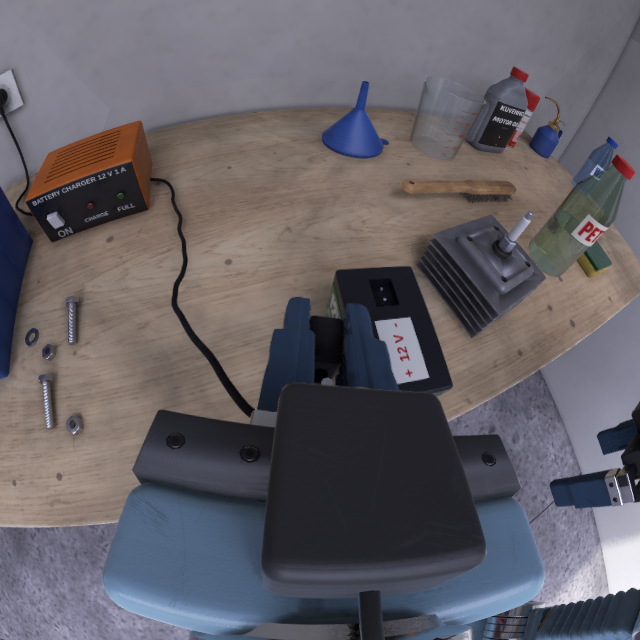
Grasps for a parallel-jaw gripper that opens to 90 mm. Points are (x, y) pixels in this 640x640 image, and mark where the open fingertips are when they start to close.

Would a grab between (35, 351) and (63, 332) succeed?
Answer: No

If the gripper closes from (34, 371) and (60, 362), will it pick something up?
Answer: No

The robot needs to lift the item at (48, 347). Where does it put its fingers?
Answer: [[43, 368], [59, 338]]

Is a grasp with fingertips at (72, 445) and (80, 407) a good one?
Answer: Yes

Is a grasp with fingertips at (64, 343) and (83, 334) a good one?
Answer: Yes

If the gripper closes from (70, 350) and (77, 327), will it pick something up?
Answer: No

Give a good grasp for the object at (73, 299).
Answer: [[60, 322], [87, 308]]

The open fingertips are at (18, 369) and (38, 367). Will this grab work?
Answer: No

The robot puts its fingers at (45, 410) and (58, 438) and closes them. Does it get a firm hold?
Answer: No

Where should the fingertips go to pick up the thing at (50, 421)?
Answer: [[40, 404], [60, 401]]

